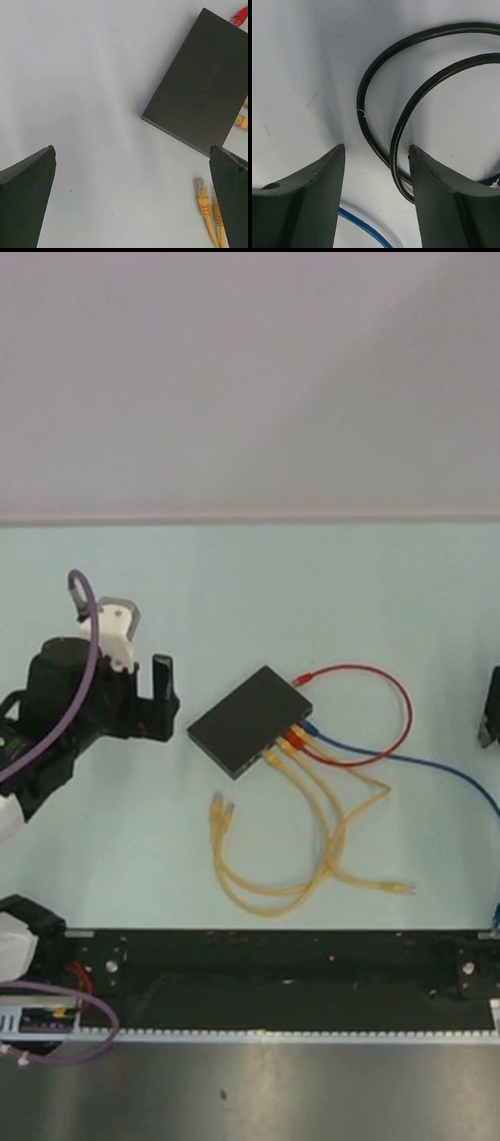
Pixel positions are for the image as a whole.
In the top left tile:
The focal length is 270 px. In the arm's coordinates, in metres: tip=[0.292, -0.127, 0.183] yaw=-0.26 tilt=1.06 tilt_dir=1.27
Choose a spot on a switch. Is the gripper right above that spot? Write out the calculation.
Switch: pixel (206, 80)
Spot straight below the gripper: (122, 160)
Gap right in the image ~ 0.099 m
Gap up in the image ~ 0.092 m
Image right, in the arm's axes = (cos(yaw), sin(yaw)) = (cos(-0.26), sin(-0.26)) = (0.966, -0.257)
Image up, in the arm's axes = (-sin(yaw), cos(yaw)) = (0.257, 0.966)
Move = gap right * image right + gap up * image up = 0.099 * (0.966, -0.257) + 0.092 * (0.257, 0.966) = (0.119, 0.063) m
New position = tip + move = (0.292, -0.127) + (0.119, 0.063) = (0.411, -0.064) m
Distance to move = sqrt(0.119**2 + 0.063**2) = 0.135 m
Lined up (within 0.02 m)? 0.135 >= 0.02, so no
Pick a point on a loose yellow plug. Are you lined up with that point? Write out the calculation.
Loose yellow plug: pixel (202, 190)
Spot straight below the gripper: (122, 160)
Gap right in the image ~ 0.095 m
Gap up in the image ~ -0.036 m
Image right, in the arm's axes = (cos(yaw), sin(yaw)) = (cos(-0.26), sin(-0.26)) = (0.966, -0.257)
Image up, in the arm's axes = (-sin(yaw), cos(yaw)) = (0.257, 0.966)
Move = gap right * image right + gap up * image up = 0.095 * (0.966, -0.257) + (-0.036) * (0.257, 0.966) = (0.083, -0.059) m
New position = tip + move = (0.292, -0.127) + (0.083, -0.059) = (0.375, -0.186) m
Distance to move = sqrt(0.083**2 + (-0.059)**2) = 0.102 m
Lined up (within 0.02 m)? 0.102 >= 0.02, so no
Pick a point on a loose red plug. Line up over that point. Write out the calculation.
Loose red plug: pixel (241, 17)
Spot straight below the gripper: (122, 160)
Gap right in the image ~ 0.155 m
Gap up in the image ~ 0.184 m
Image right, in the arm's axes = (cos(yaw), sin(yaw)) = (cos(-0.26), sin(-0.26)) = (0.966, -0.257)
Image up, in the arm's axes = (-sin(yaw), cos(yaw)) = (0.257, 0.966)
Move = gap right * image right + gap up * image up = 0.155 * (0.966, -0.257) + 0.184 * (0.257, 0.966) = (0.197, 0.138) m
New position = tip + move = (0.292, -0.127) + (0.197, 0.138) = (0.489, 0.011) m
Distance to move = sqrt(0.197**2 + 0.138**2) = 0.241 m
Already lined up (within 0.02 m)? 0.241 >= 0.02, so no
